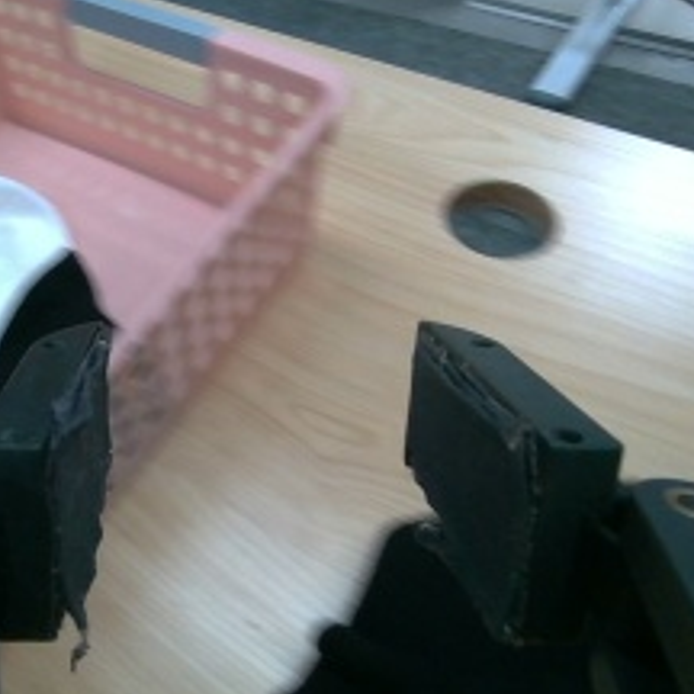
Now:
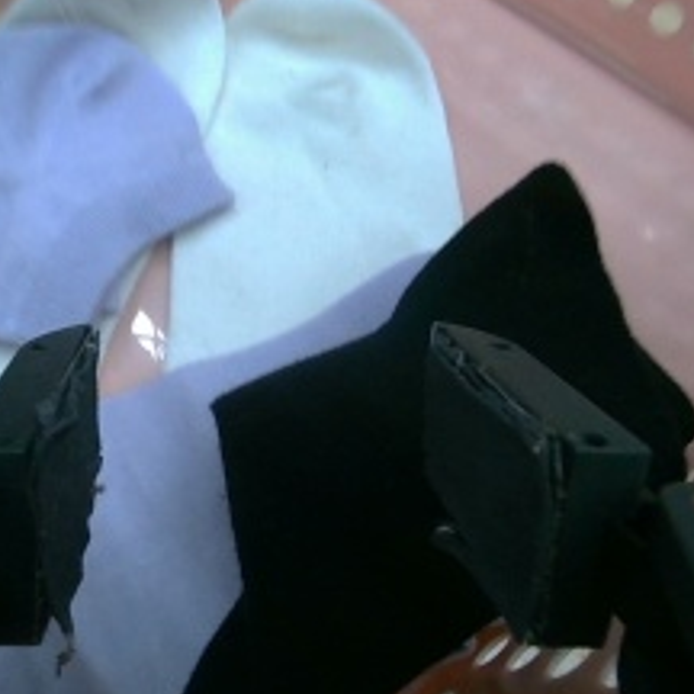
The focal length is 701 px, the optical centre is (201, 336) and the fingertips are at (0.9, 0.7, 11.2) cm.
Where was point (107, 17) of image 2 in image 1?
out of view
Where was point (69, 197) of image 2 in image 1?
out of view
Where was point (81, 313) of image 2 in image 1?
out of view
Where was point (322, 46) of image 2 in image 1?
out of view
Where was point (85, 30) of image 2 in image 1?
out of view
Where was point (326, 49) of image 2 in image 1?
out of view
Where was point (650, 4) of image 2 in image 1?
[169, 145]
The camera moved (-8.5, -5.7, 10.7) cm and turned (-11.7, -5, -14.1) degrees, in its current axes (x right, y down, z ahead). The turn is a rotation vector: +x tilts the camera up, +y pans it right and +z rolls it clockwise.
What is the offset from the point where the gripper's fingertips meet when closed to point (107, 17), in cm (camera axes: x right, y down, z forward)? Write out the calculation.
In image 1: out of view, so can't triangulate
Estimated depth ≈ 20.4 cm
Right of the camera = (x - centre x) * depth / focal length = (107 - 201) * 20.4 / 701 = -2.7 cm
Down from the camera = (y - centre y) * depth / focal length = (17 - 336) * 20.4 / 701 = -9.3 cm
From the fingertips = (right, down, depth) - fingertips = (-2.7, -9.3, 20.4) - (0.9, 0.7, 11.2) = (-3.6, -10.0, 9.2) cm
Between the fingers? no
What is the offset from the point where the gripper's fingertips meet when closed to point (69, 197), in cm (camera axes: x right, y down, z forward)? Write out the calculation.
In image 1: out of view, so can't triangulate
Estimated depth ≈ 18.3 cm
Right of the camera = (x - centre x) * depth / focal length = (69 - 201) * 18.3 / 701 = -3.4 cm
Down from the camera = (y - centre y) * depth / focal length = (197 - 336) * 18.3 / 701 = -3.6 cm
From the fingertips = (right, down, depth) - fingertips = (-3.4, -3.6, 18.3) - (0.9, 0.7, 11.2) = (-4.3, -4.3, 7.1) cm
Between the fingers? no
